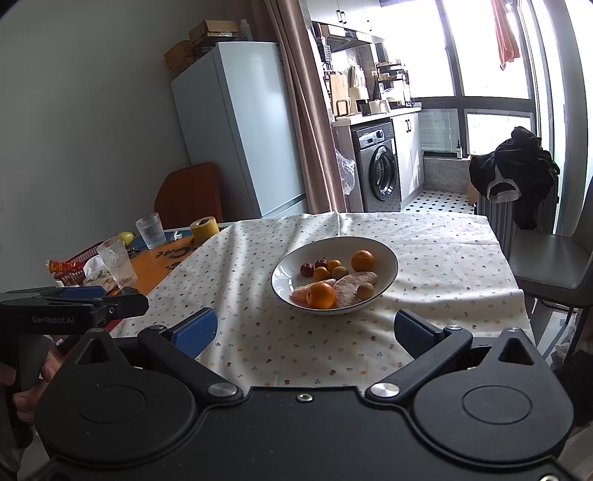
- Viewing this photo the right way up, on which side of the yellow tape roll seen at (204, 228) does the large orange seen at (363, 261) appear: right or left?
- Right
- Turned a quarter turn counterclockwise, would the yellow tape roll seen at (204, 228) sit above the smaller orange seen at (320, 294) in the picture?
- No
